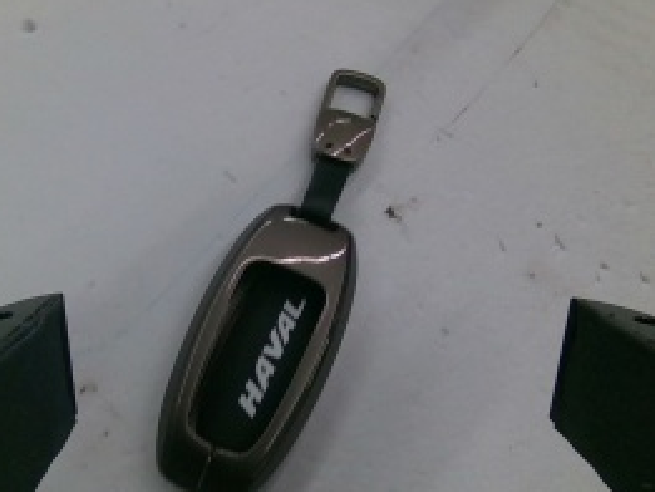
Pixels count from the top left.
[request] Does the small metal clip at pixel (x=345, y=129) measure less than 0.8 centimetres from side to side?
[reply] no
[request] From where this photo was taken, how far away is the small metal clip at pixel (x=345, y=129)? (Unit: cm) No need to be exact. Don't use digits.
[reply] nineteen centimetres
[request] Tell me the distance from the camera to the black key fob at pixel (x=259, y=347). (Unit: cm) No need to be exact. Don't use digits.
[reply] fifteen centimetres
